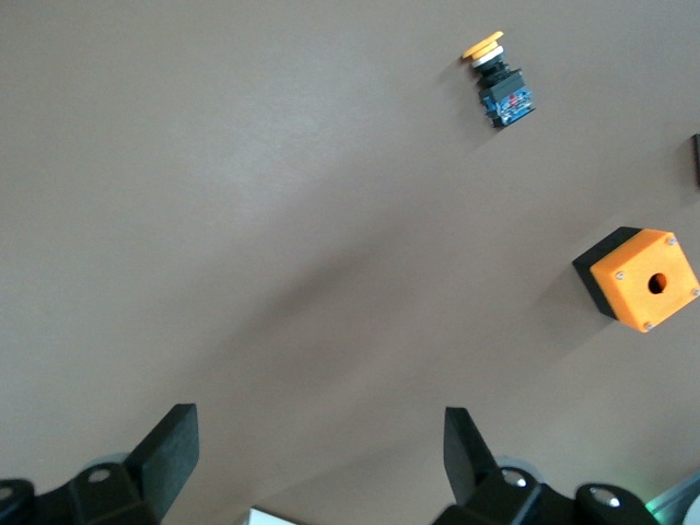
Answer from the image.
**Which one is less deep in the scene, the spot at pixel (411, 103) or the spot at pixel (625, 328)?**
the spot at pixel (411, 103)

**Is the spot at pixel (477, 307) in excess of 80 cm from the lens? True or false?**
false

**Report the depth value at the spot at pixel (334, 298).**
approximately 44.2 cm

**Depth reading at the spot at pixel (292, 368)?**
approximately 45.2 cm

**Is the spot at pixel (333, 165) more than 59 cm from where the picture was taken? True or false?**
false

